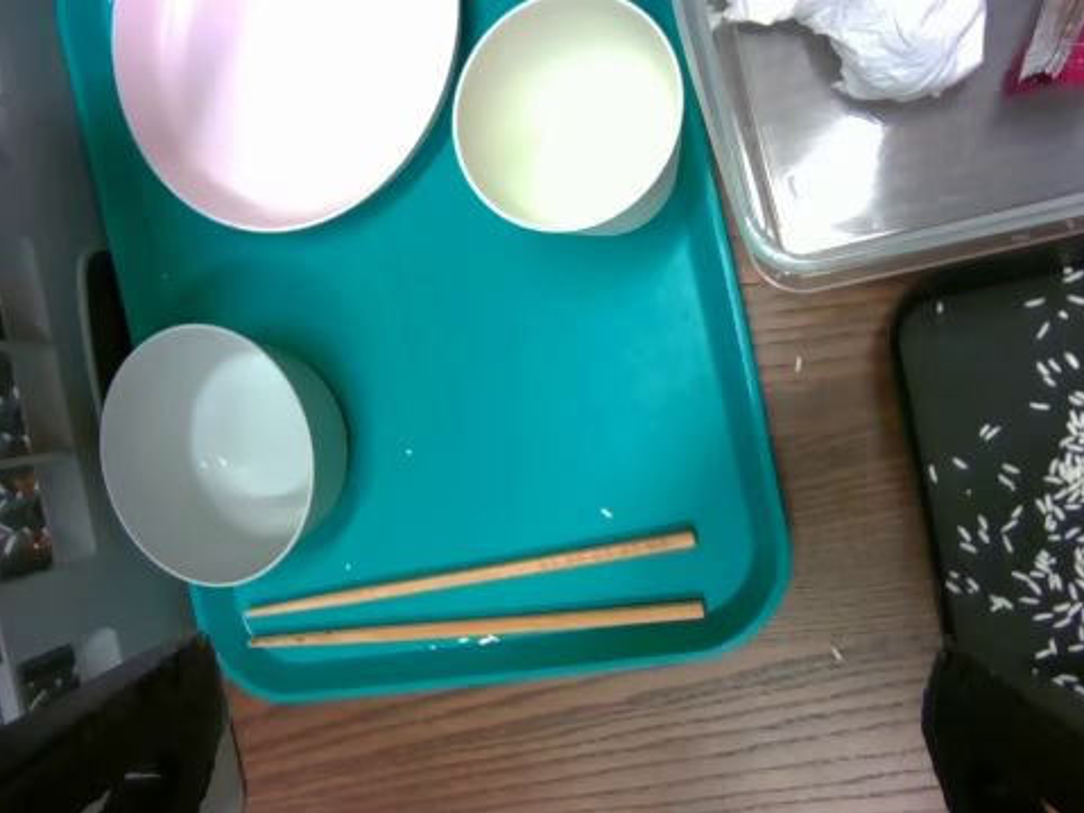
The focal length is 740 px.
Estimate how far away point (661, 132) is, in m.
0.23
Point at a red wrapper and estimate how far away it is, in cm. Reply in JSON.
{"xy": [1082, 48], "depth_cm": 22.8}
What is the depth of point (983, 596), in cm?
29.2
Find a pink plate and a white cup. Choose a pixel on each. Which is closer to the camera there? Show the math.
Pink plate: pixel (284, 91), depth: about 35.4 cm
White cup: pixel (569, 89), depth: about 24.1 cm
Comparison: 24.1 < 35.4
Closer: white cup
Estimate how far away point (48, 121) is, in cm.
36.2
